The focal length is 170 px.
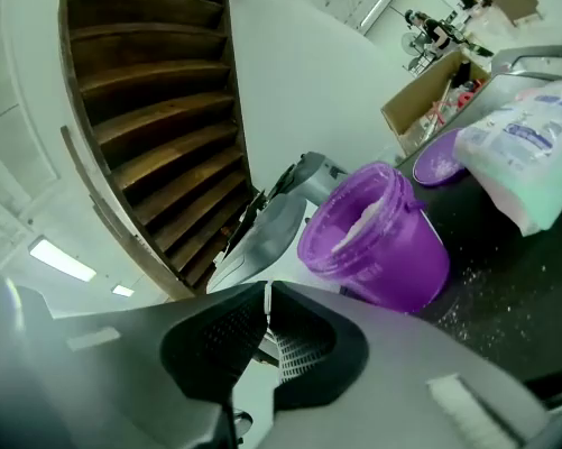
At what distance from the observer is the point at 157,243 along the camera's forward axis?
108.0 cm

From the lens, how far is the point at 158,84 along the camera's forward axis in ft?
2.191

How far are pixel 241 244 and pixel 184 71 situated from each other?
115.8cm

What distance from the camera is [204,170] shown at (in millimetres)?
1285

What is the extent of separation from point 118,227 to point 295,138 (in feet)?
5.561

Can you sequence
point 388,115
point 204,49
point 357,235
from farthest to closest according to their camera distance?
point 204,49, point 388,115, point 357,235

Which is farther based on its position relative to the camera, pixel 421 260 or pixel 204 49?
pixel 204 49

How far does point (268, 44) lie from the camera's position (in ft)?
2.919

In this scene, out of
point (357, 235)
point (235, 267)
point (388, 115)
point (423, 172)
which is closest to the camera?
point (357, 235)

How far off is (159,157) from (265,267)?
0.998 metres

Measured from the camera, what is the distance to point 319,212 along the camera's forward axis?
289mm

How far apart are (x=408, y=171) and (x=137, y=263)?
1772 mm

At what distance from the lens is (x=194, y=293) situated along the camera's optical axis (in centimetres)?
136.1

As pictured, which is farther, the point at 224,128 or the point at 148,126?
the point at 224,128

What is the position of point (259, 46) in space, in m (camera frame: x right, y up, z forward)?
(-0.159, 1.406, 0.910)

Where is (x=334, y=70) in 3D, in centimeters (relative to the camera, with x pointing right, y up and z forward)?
(42.2, 113.4, 93.0)

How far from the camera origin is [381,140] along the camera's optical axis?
1168 millimetres

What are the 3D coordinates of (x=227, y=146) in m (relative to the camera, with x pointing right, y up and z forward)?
(-0.528, 0.755, 1.494)

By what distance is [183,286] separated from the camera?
1.282 metres

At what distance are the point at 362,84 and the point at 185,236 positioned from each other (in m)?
1.890

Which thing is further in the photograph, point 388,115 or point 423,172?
point 388,115

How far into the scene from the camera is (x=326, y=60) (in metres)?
0.895

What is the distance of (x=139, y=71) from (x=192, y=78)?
0.397 m
